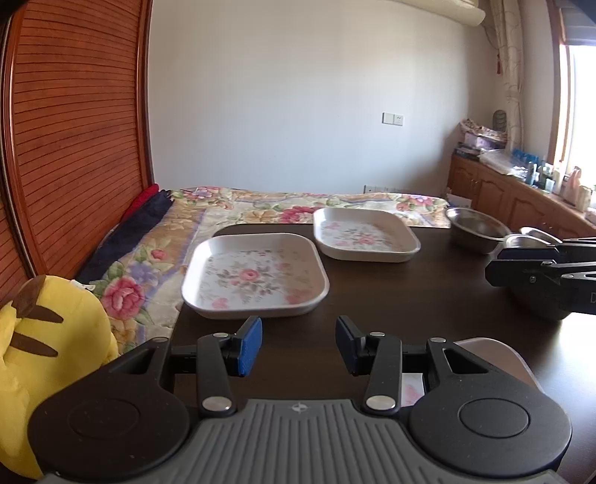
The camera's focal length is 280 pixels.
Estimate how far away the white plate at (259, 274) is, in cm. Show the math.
True size ~ 15.3 cm
Edge pixels: (184, 279), (325, 272)
Size in pixels = sqrt((325 - 184)**2 + (279 - 272)**2) = 141 px
Depth = focal length * true size / size in pixels = 280 * 15.3 / 141 = 30.4 cm
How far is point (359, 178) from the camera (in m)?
2.092
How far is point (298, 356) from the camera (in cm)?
22.7
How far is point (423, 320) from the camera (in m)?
0.265
